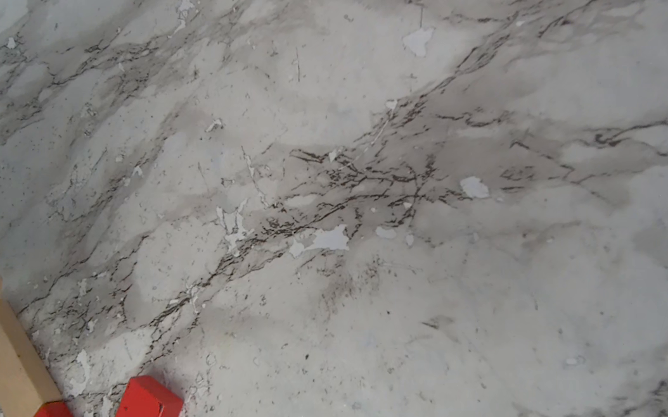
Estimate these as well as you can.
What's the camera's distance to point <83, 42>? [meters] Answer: That's 0.323 m.
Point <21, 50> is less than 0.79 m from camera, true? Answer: yes
